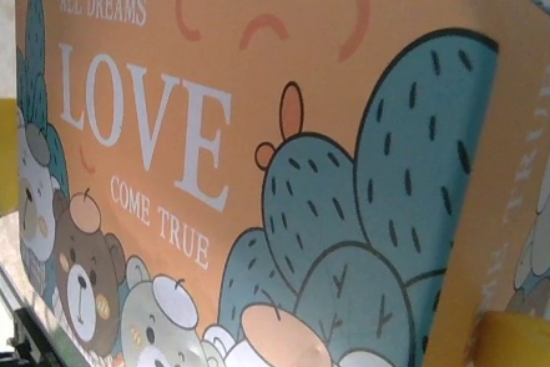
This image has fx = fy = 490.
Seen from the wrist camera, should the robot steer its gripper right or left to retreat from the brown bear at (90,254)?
Right.

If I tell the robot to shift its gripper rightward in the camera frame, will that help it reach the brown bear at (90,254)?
No.

